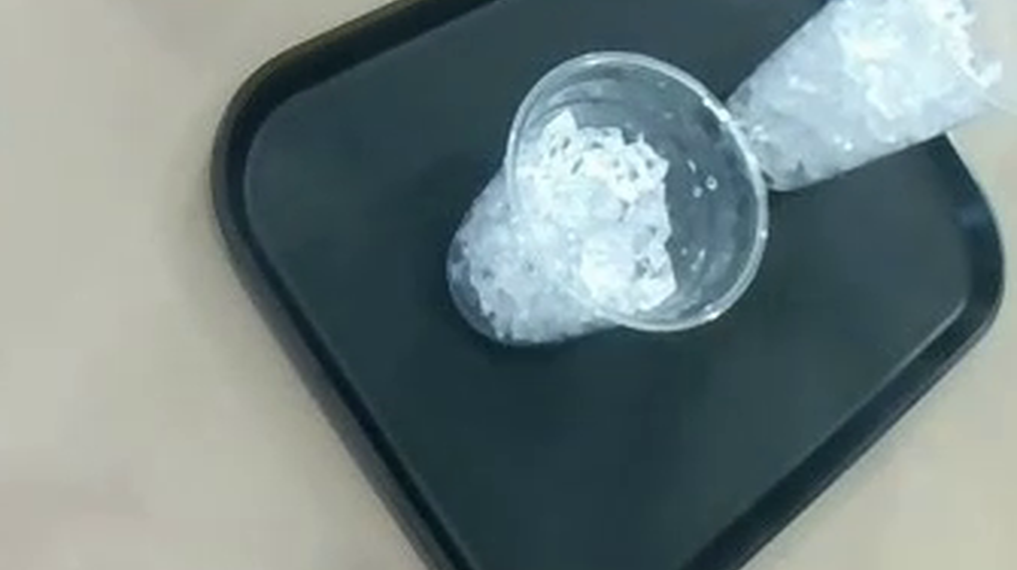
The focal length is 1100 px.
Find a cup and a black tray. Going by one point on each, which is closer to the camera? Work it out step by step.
Cup: at (620, 216), depth ~ 37.6 cm
Black tray: at (593, 480), depth ~ 43.4 cm
Compare the depths: 37.6 < 43.4
Closer: cup
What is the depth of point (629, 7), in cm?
49.1
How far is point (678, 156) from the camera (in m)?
0.380
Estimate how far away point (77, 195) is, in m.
0.378
